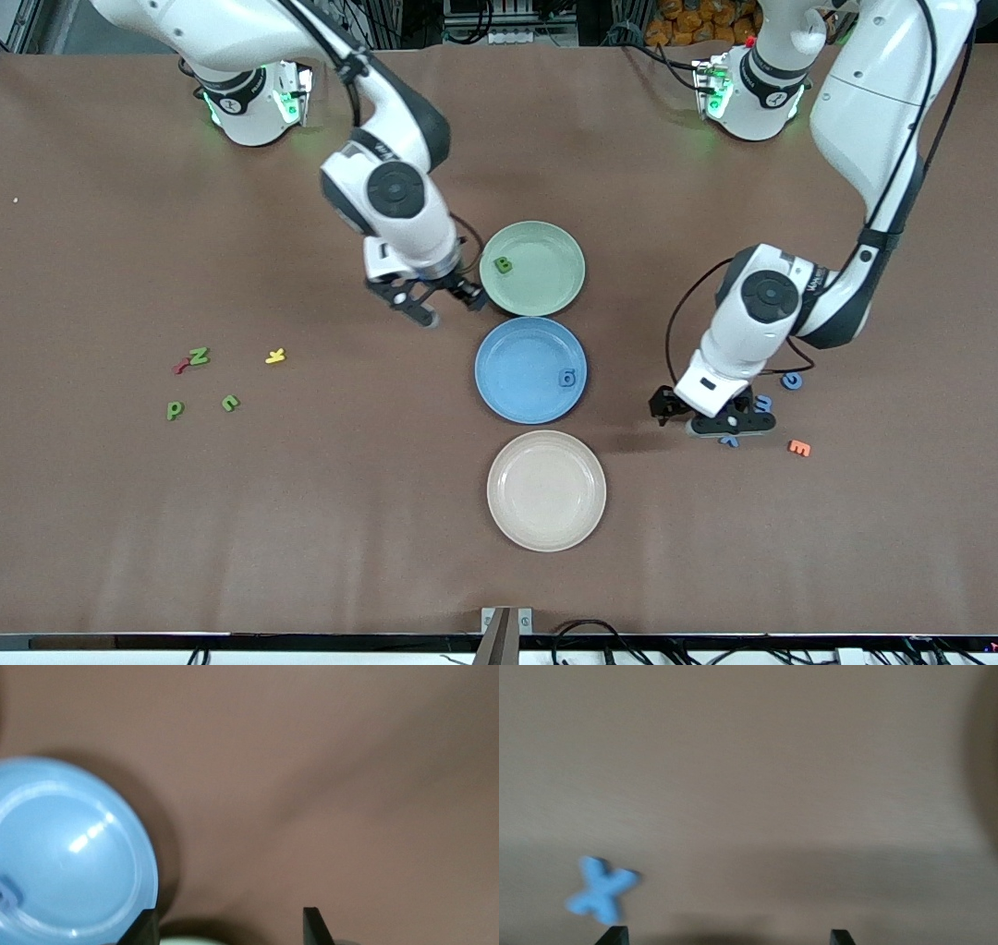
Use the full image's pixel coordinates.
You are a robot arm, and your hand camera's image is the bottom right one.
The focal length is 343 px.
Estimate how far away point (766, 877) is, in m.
0.200
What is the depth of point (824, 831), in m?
0.204
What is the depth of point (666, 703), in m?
0.208
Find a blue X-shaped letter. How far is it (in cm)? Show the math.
Position in the image: (600, 890)
Edges: (593, 915), (610, 869)
Size in the image = sqrt((610 - 593)^2 + (915 - 869)^2) = 49 px
Physical size ≈ 2.8 cm
Depth = focal length * physical size / size in the image = 343 * 2.8 / 49 = 19.6 cm
